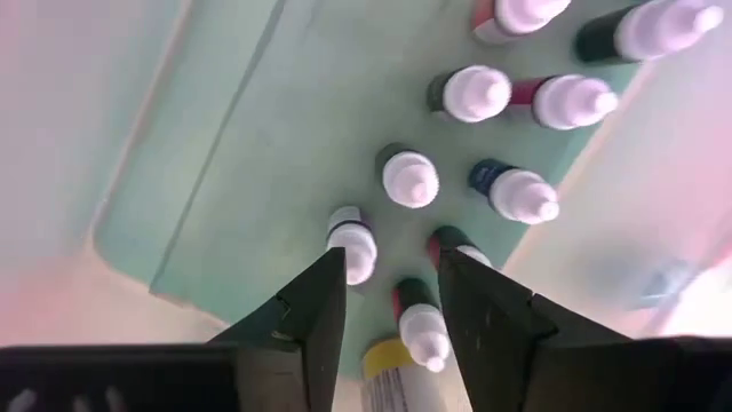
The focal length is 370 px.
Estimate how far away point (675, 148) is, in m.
0.162
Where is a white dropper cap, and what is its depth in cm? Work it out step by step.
Location: (410, 173)
Opposite edges: (383, 180), (438, 180)
Span in pixels = 438 - 383 = 55 px
True span ~ 1.9 cm
Depth = focal length * true span / span in pixels = 370 * 1.9 / 55 = 12.8 cm
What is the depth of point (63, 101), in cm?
14.4
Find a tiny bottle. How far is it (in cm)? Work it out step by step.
Location: (469, 92)
Opposite edges: (468, 66), (468, 121)
Span in pixels = 121 - 66 = 55 px
True span ~ 1.7 cm
Depth = focal length * true span / span in pixels = 370 * 1.7 / 55 = 11.4 cm
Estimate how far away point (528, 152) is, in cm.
15.9
